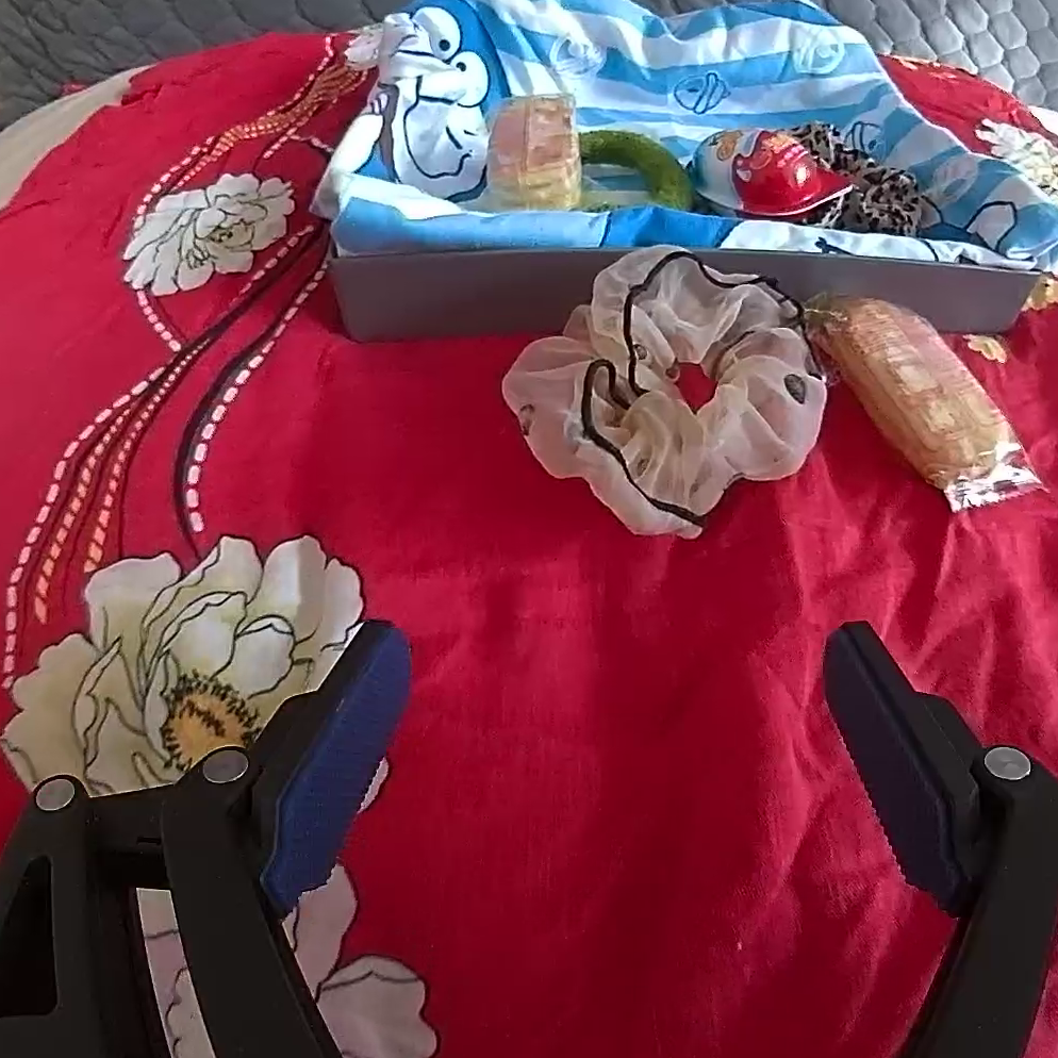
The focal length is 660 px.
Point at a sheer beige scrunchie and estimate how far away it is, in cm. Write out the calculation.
Position in the image: (594, 395)
Endpoints: (589, 306), (765, 480)
Size in pixels = √((765 - 589)² + (480 - 306)²) = 247 px
Actual size ≈ 7.0 cm
Depth = focal length × actual size / size in pixels = 660 × 7.0 / 247 = 18.7 cm
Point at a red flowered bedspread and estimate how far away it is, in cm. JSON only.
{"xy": [121, 496], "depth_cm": 17.0}
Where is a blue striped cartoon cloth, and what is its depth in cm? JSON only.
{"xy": [500, 30], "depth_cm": 31.9}
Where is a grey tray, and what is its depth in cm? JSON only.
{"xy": [464, 290], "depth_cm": 22.3}
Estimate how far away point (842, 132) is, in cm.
36.1
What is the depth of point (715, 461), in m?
0.164
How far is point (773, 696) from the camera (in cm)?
15.7
